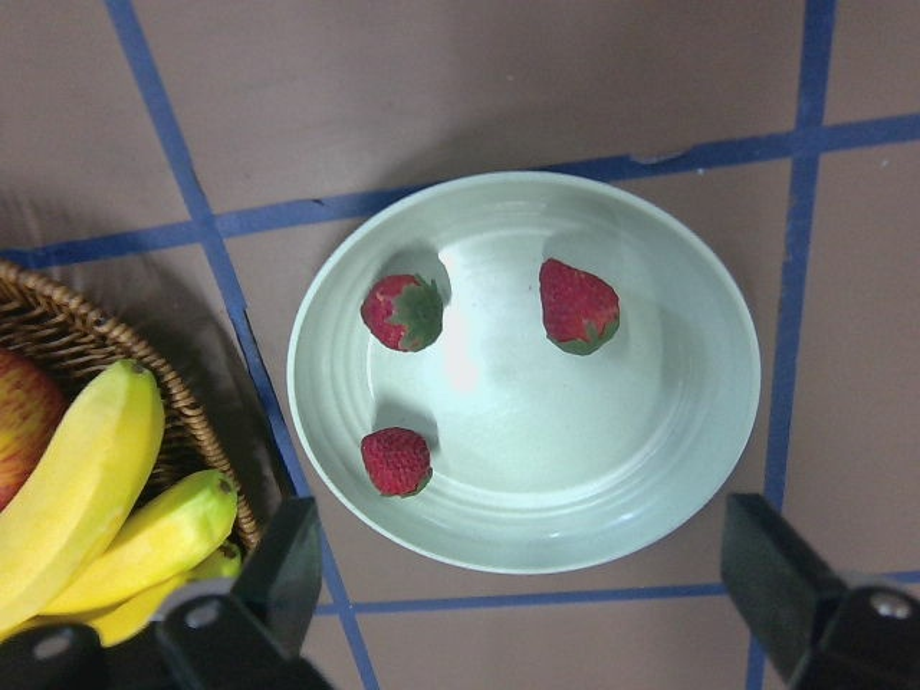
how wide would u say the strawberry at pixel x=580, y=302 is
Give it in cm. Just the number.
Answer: 2.9
